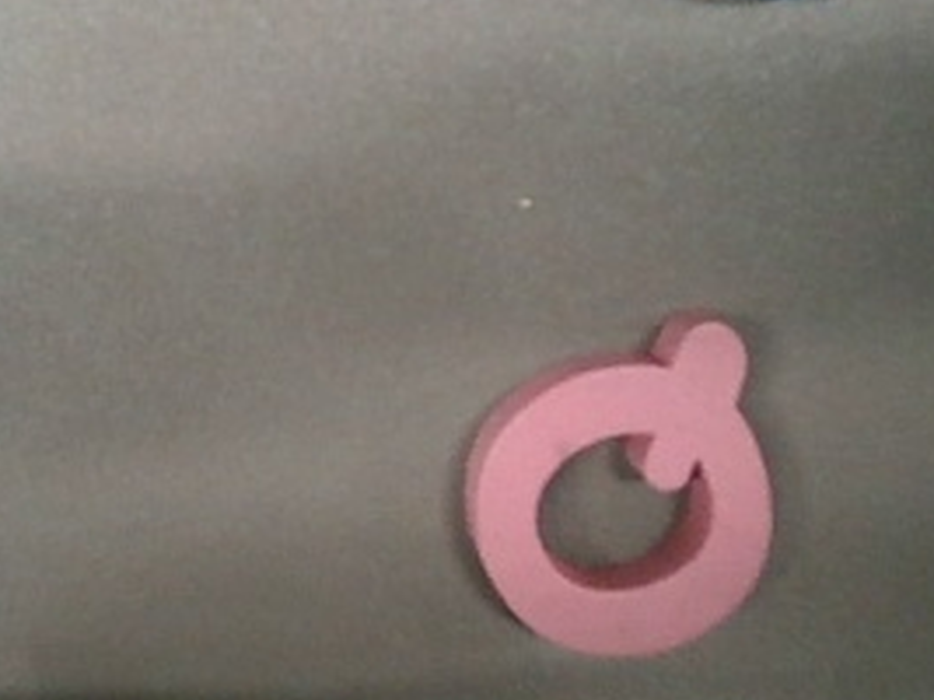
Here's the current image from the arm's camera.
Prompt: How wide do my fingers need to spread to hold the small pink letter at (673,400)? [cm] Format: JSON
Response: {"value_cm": 3.2}

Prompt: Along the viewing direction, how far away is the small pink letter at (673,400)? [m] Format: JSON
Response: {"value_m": 0.144}

